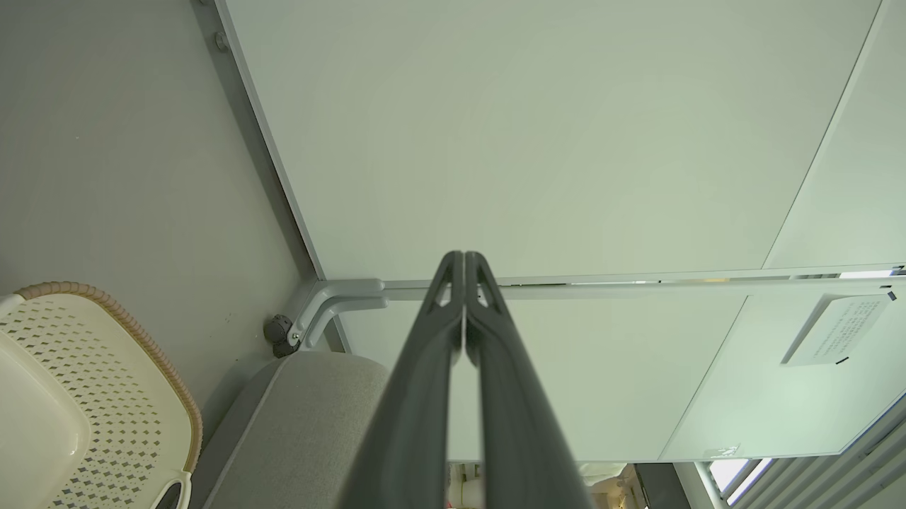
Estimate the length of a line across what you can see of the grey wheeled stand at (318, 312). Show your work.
Real size ≈ 29.8 cm
Endpoints: (268, 340), (379, 279)
Size in pixels = √((379 − 268)² + (340 − 279)²) = 127 px
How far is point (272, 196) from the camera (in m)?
0.84
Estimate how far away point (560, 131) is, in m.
0.69
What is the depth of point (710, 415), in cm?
120.9
